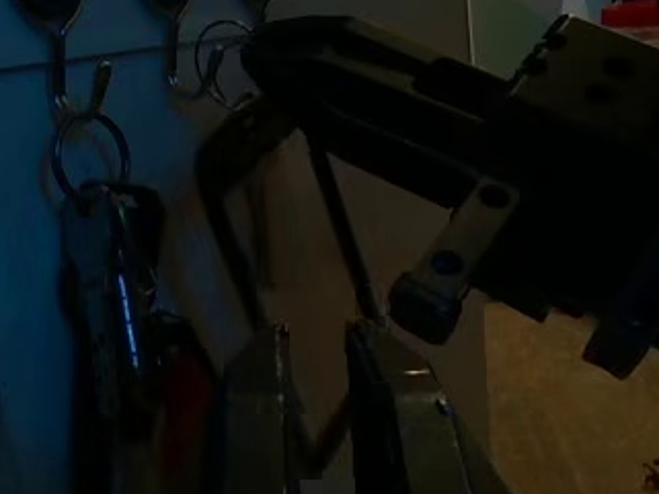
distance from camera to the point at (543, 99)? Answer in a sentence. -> It's 0.169 m away.
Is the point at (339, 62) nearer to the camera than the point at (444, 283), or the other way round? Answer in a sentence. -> It's the point at (444, 283).
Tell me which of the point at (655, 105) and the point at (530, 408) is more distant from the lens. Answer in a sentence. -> My answer is the point at (530, 408).
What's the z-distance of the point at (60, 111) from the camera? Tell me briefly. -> Close to 0.169 m.
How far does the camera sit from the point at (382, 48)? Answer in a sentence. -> Its depth is about 0.189 m.
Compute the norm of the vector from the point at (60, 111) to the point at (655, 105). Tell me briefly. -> 0.122 m
